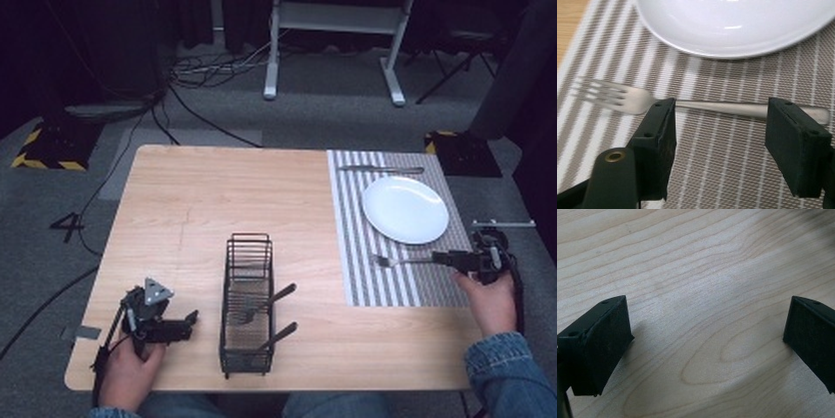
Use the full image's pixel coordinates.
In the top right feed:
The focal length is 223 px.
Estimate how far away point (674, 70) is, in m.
0.193
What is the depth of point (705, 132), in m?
0.167
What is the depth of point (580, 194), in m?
0.065
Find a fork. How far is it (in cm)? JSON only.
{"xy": [692, 103], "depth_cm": 17.6}
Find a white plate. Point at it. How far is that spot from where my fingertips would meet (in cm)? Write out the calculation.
Where the fingertips would meet: pixel (721, 116), depth ≈ 11.2 cm
White plate: pixel (743, 12), depth ≈ 19.4 cm
Ahead = object depth - fingertip depth = 19.4 - 11.2 = 8.2 cm
Right of the fingertips ≈ 2.6 cm
Down from the fingertips ≈ -8.5 cm
Distance = sqrt(ahead^2 + right^2 + down^2) = sqrt(8.2^2 + 2.6^2 + (-8.5)^2) = 12.1 cm
